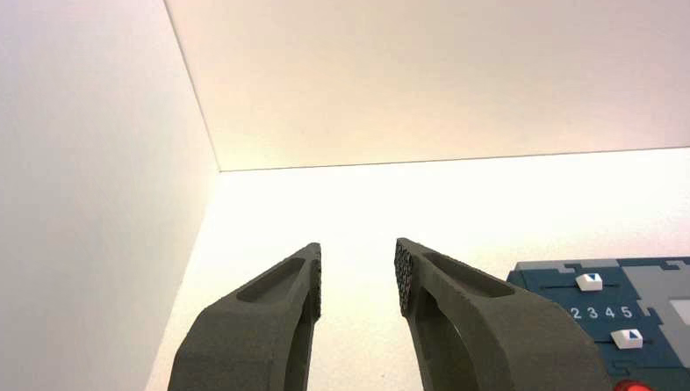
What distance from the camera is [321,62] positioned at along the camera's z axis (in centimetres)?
54.0

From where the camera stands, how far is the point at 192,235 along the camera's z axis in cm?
55.0

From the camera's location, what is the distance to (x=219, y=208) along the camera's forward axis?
0.60 metres

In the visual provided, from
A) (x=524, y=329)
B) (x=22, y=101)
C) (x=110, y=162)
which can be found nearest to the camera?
(x=524, y=329)

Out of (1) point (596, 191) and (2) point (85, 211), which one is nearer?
(2) point (85, 211)

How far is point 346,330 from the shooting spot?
1.446 ft

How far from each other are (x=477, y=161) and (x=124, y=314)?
0.54m

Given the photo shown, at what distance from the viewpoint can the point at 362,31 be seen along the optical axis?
513 millimetres

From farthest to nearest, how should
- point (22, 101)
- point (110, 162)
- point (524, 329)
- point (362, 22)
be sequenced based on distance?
1. point (362, 22)
2. point (110, 162)
3. point (22, 101)
4. point (524, 329)

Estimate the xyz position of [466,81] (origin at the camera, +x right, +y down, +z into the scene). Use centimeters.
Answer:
(17.6, -16.6, 55.6)

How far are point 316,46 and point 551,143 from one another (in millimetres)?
406

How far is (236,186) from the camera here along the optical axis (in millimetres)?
630

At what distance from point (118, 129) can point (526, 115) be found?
1.829ft

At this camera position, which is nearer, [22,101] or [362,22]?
[22,101]

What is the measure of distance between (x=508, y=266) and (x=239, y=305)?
46.6cm

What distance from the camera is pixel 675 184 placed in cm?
56.6

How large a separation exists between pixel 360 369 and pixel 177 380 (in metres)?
0.38

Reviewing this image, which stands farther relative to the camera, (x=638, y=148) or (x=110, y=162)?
(x=638, y=148)

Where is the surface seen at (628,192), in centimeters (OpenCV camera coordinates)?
(41.2, -0.4, 56.2)

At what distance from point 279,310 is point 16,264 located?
0.977 ft

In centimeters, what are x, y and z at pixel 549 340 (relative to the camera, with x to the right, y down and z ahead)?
(3.9, 2.7, 7.3)

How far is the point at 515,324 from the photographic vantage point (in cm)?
7.7

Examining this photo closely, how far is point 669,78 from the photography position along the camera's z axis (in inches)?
21.79
